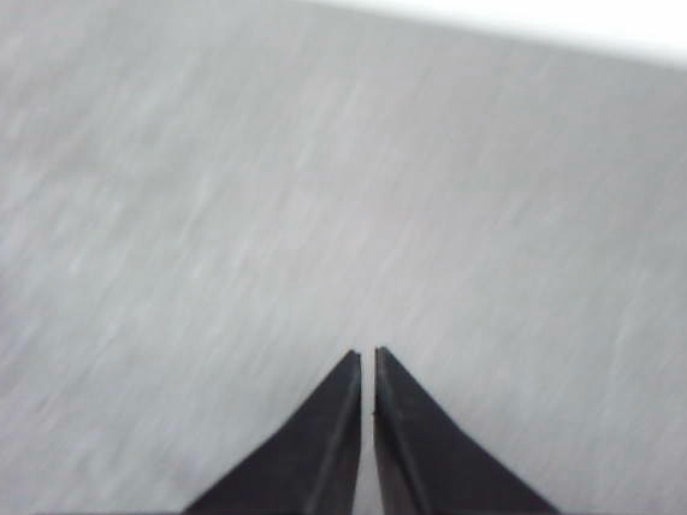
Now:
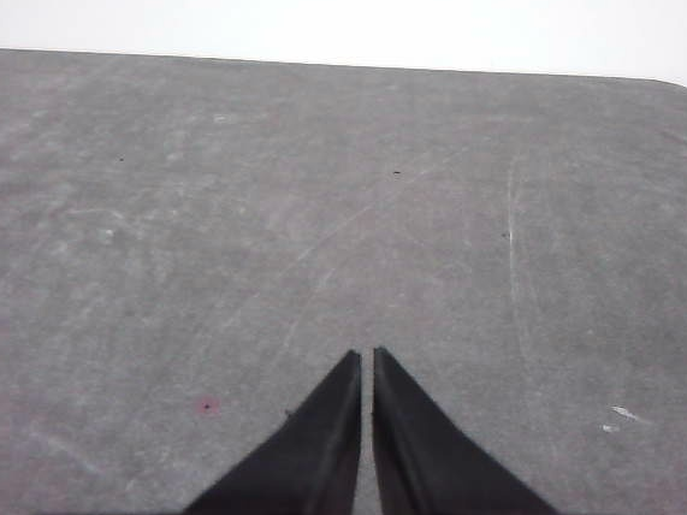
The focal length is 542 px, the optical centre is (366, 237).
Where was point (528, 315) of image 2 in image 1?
[615, 449]
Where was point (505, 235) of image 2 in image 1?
[617, 331]
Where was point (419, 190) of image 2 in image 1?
[538, 247]
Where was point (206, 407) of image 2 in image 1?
hidden
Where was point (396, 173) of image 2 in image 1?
[518, 217]
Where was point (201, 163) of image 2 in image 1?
[327, 172]
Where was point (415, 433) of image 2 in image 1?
on the gripper
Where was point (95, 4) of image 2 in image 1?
out of view
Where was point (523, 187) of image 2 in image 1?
[655, 260]
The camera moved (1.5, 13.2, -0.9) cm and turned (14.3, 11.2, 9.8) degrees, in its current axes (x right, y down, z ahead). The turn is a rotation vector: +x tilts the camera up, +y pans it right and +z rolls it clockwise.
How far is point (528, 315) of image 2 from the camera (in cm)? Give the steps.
Match in image 1: (615, 449)
Lens distortion: small
Corrected for the turn = (615, 449) rotated by (-14.3, -11.2, -9.8) degrees = (563, 558)
Shift in y = 558 - 315 = 243 px
Pixels from centre = 558 - 237 = 321 px
Depth = (focal length * move down - pixels from centre * move ahead) / shift = (542 * 13.2 - 321 * (-0.9)) / 243 = (7154.4 - (-288.9)) / 243 = 7443.3 / 243 = 30.6 cm
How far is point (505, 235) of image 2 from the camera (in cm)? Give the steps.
Match in image 1: (617, 331)
Lens distortion: small
Corrected for the turn = (617, 331) rotated by (-14.3, -11.2, -9.8) degrees = (533, 430)
Shift in y = 430 - 235 = 195 px
Pixels from centre = 430 - 237 = 193 px
Depth = (focal length * move down - pixels from centre * move ahead) / shift = (542 * 13.2 - 193 * (-0.9)) / 195 = (7154.4 - (-173.7)) / 195 = 7328.1 / 195 = 37.6 cm
